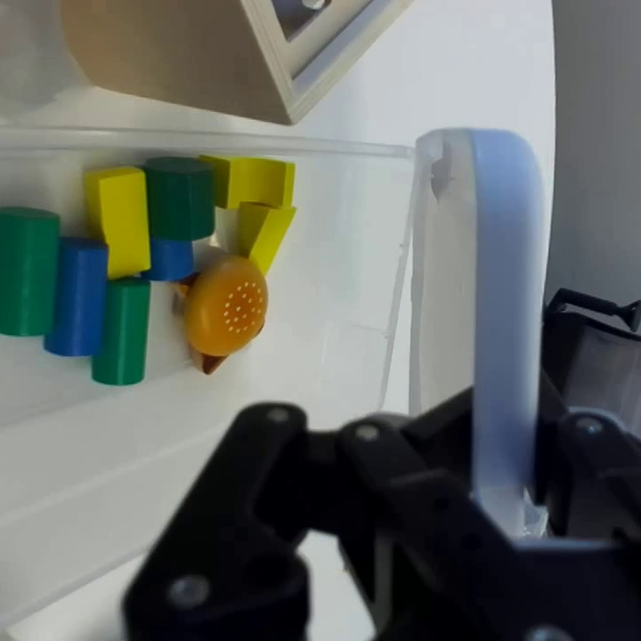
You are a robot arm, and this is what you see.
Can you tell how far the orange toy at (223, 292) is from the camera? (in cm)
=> I'd say 45.3 cm.
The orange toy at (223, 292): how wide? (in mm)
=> I'd put it at 69 mm.
